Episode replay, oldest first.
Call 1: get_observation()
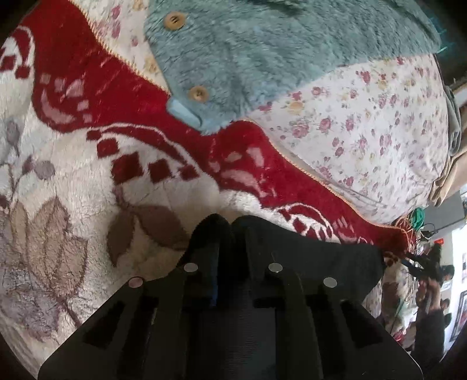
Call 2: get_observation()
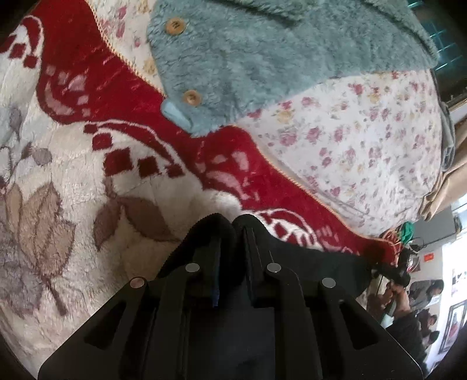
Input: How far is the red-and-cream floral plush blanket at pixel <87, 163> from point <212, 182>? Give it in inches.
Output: 5.1 inches
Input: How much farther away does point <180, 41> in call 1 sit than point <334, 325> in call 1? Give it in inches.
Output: 4.7 inches
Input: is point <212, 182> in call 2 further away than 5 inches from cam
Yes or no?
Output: yes
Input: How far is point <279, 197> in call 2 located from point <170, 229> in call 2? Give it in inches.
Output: 7.3 inches
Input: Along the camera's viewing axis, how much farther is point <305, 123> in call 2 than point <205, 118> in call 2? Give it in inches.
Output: 1.4 inches
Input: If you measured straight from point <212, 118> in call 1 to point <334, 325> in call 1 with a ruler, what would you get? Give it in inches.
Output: 9.3 inches
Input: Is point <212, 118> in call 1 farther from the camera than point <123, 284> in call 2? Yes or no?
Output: yes
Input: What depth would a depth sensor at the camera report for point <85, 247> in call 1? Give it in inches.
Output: 3.7 inches
